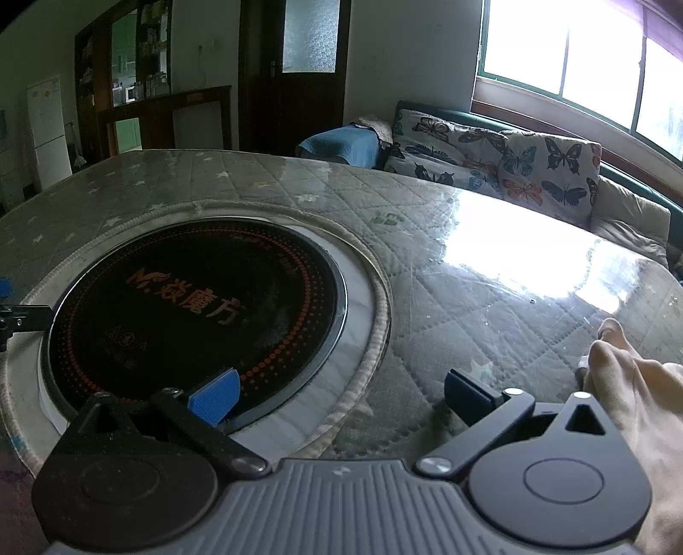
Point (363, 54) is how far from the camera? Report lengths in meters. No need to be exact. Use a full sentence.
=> The z-distance from the camera to point (363, 54) is 1.53 m.
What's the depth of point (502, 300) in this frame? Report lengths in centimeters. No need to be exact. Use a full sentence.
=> From where the picture was taken, point (502, 300) is about 22 cm away.
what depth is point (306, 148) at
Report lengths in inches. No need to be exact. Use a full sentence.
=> The camera is separated from point (306, 148) by 45 in.
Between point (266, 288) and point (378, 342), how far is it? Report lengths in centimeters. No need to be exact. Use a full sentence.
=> The real-world distance between point (378, 342) and point (266, 288) is approximately 9 cm.
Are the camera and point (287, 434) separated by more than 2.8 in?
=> Yes.
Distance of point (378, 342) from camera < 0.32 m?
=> Yes.
